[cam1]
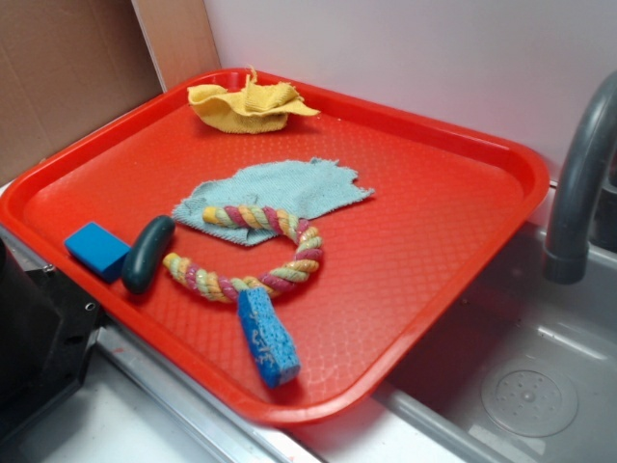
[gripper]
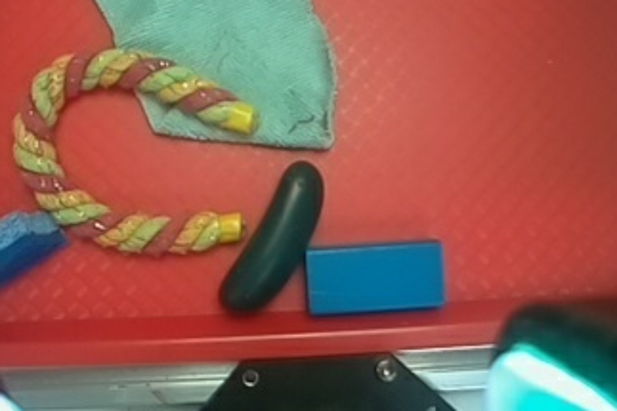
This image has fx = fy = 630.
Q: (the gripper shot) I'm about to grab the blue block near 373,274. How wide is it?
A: 3.0 cm
